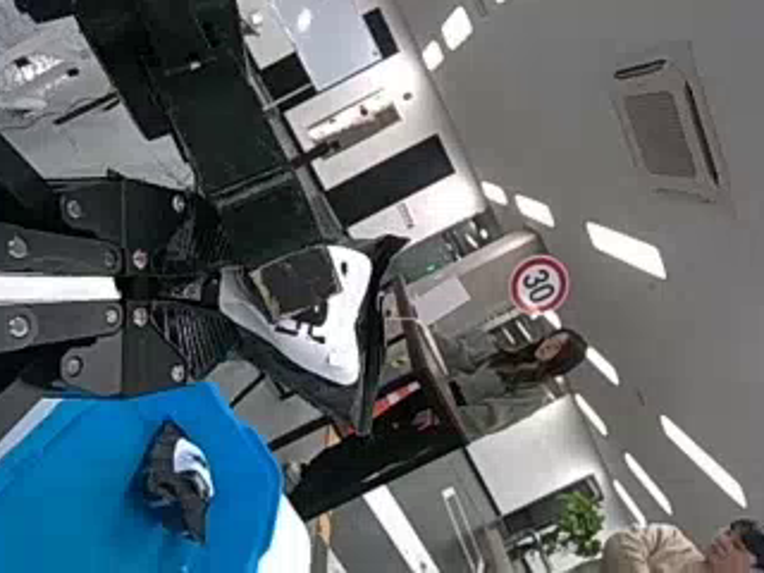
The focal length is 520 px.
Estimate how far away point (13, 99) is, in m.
1.77
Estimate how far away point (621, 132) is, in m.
3.41
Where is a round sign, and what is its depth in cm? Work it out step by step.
Location: (540, 285)
Endpoints: (539, 254), (539, 313)
Span in pixels = 313 - 254 = 59 px
Physical span ≈ 45.2 cm
Distance = focal length × physical span / span in pixels = 520 × 45.2 / 59 = 398.4 cm
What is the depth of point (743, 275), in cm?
293.3
